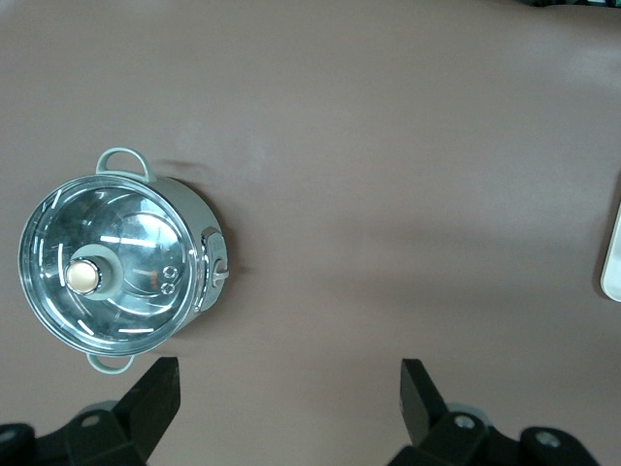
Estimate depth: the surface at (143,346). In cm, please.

49.9

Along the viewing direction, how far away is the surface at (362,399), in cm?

63.2

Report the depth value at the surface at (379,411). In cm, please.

63.3

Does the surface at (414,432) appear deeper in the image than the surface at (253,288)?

No

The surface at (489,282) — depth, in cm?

60.0

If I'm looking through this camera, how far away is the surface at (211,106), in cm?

59.1

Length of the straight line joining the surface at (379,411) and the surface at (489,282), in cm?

28.0

